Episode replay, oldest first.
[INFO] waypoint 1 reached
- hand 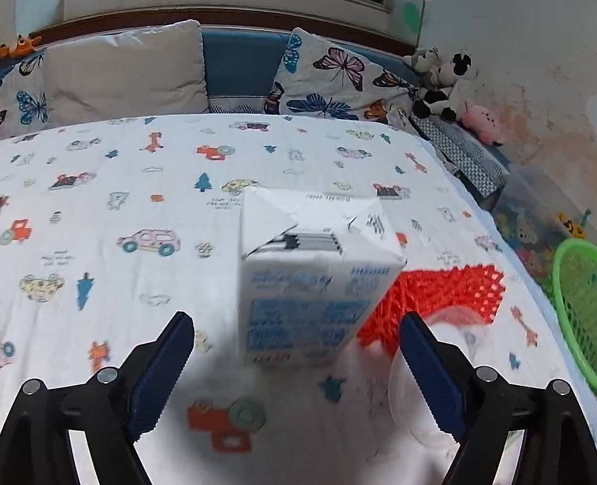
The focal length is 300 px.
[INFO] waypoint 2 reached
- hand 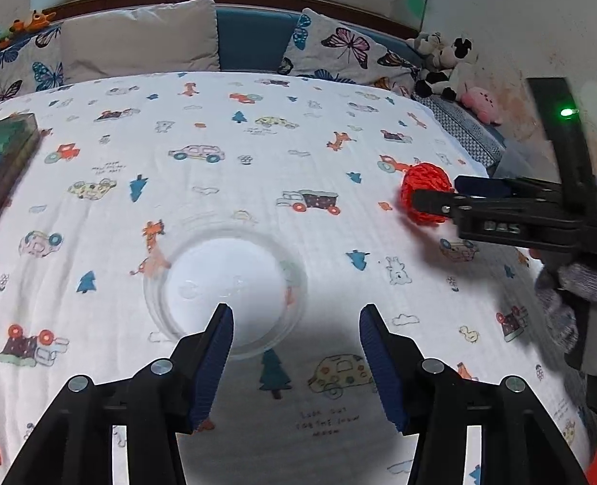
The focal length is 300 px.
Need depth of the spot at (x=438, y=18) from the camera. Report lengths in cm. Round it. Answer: 113 centimetres
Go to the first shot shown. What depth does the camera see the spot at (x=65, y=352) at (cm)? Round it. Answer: 14 centimetres
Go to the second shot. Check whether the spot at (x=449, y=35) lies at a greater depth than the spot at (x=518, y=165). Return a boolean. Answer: true
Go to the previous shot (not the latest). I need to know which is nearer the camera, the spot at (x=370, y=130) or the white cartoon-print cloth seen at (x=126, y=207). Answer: the white cartoon-print cloth seen at (x=126, y=207)
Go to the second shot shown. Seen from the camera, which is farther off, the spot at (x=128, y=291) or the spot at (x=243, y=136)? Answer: the spot at (x=243, y=136)
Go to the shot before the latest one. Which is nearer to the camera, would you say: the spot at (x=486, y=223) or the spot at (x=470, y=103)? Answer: the spot at (x=486, y=223)
